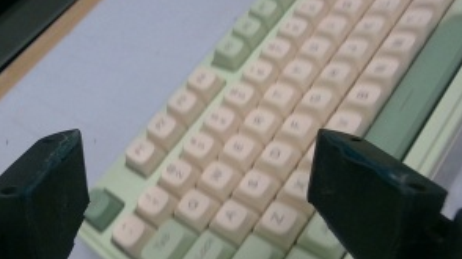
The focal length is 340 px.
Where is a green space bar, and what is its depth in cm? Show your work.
Position in the image: (421, 85)
Endpoints: (420, 54), (453, 75)
Apparent size = √((453 - 420)² + (75 - 54)²) = 39 px
True size ≈ 1.7 cm
Distance from the camera = focal length × true size / apparent size = 340 × 1.7 / 39 = 14.8 cm
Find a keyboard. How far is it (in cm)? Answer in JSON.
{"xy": [365, 60], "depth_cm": 17.8}
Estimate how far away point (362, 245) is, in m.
0.086
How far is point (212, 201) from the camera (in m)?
0.163
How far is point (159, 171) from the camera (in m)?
0.187
